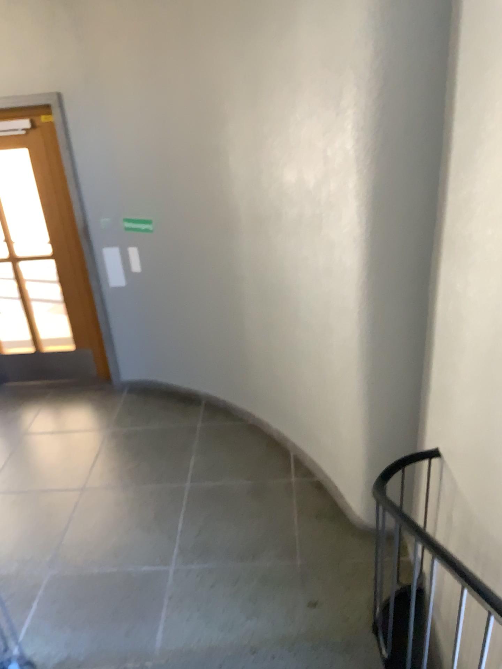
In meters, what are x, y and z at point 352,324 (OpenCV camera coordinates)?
(0.54, -0.02, 2.95)

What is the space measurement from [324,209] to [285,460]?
1880 millimetres

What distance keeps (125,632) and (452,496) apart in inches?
70.4

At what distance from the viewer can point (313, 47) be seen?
263 cm

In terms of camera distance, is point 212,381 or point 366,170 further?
point 212,381

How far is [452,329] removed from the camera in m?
2.30

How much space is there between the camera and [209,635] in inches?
111

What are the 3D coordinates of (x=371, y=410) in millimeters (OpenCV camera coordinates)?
(654, 448, 3010)

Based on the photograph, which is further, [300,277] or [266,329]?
[266,329]

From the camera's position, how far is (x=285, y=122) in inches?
120

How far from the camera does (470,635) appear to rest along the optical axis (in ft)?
6.97

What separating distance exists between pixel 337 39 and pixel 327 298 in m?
1.31

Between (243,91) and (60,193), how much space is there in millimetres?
1940

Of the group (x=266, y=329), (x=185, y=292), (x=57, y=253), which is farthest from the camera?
(x=57, y=253)

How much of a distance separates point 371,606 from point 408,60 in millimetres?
2275

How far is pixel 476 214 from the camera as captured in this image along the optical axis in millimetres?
2006

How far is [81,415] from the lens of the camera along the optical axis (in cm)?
466

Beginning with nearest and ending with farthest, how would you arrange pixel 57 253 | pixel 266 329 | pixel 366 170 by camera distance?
pixel 366 170 < pixel 266 329 < pixel 57 253

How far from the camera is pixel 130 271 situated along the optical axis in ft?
15.1

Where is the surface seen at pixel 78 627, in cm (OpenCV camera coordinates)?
(-90, 157, 292)

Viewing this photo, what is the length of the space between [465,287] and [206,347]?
8.70 ft

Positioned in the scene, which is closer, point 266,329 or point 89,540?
point 89,540

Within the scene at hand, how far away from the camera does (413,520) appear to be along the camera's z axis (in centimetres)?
296
